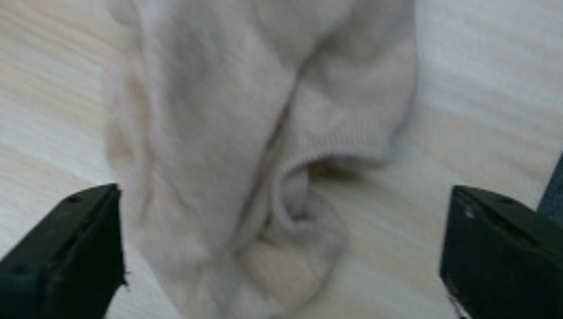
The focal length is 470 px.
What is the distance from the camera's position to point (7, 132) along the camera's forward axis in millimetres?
161

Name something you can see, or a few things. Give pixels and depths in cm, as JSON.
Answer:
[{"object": "sock", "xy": [259, 130], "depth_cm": 16.1}]

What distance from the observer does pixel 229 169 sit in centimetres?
16.1

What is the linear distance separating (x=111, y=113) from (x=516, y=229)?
0.430ft

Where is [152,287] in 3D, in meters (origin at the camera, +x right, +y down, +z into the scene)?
(-0.045, 0.045, 0.159)

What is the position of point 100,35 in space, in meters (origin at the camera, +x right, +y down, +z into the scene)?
(-0.064, -0.044, 0.163)

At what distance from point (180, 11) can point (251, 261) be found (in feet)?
0.285

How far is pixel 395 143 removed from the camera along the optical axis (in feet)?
0.531

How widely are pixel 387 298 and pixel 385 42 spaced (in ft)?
0.283

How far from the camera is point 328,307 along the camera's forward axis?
0.521 feet

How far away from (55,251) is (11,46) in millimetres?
126

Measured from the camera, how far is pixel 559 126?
6.36 inches

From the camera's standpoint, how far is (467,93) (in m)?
0.162

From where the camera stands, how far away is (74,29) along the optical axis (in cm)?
16.3

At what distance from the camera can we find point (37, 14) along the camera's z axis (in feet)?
0.535
